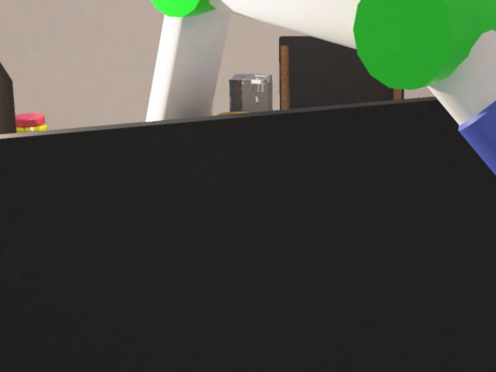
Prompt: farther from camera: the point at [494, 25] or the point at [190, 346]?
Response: the point at [190, 346]

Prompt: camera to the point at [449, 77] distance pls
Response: approximately 750 mm

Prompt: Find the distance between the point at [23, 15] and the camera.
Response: approximately 5139 mm

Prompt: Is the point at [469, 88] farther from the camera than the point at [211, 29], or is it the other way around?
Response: the point at [211, 29]

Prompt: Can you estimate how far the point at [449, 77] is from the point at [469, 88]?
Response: approximately 16 mm

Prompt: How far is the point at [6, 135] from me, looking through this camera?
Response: approximately 939 mm

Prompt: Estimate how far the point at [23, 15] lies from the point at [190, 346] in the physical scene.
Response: approximately 4357 mm

